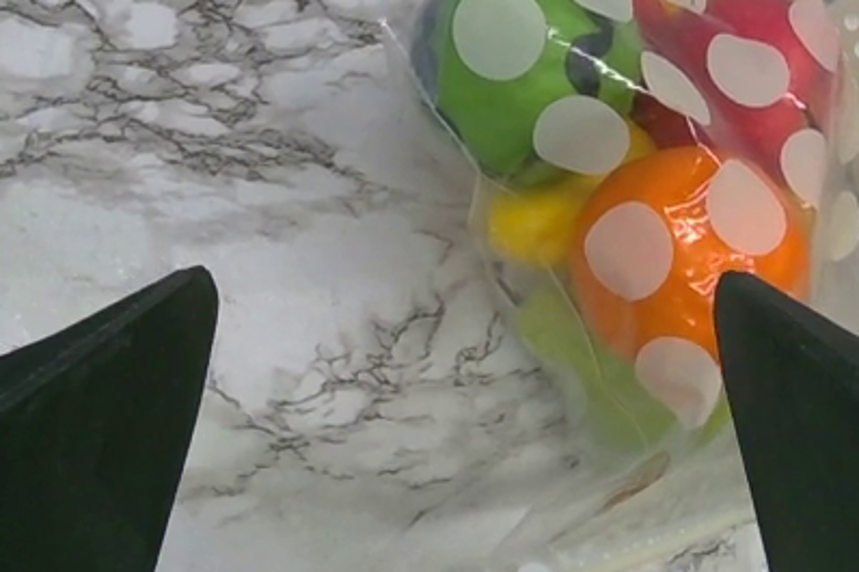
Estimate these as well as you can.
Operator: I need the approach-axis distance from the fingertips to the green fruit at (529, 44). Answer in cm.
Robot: 11.5
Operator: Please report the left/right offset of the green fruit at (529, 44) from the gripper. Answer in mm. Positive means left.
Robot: -15
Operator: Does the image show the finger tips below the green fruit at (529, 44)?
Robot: yes
